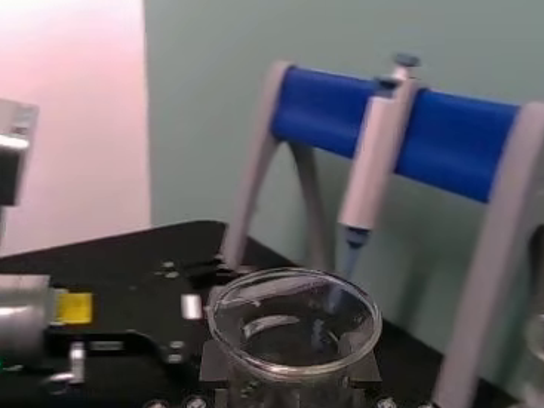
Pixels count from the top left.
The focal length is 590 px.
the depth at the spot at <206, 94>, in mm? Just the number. 899
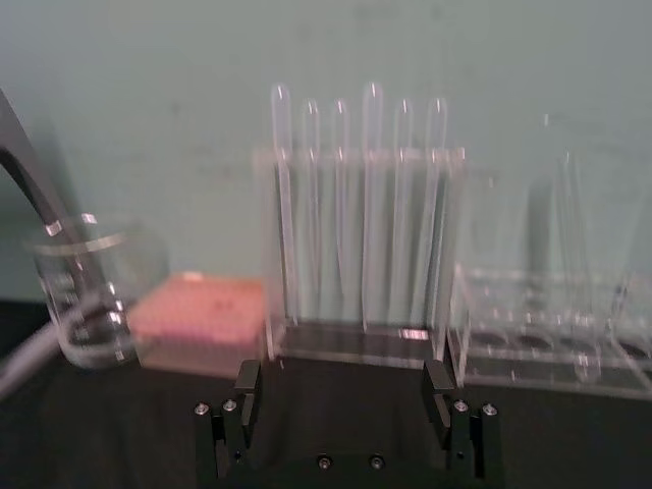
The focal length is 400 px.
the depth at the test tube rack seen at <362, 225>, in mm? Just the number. 369
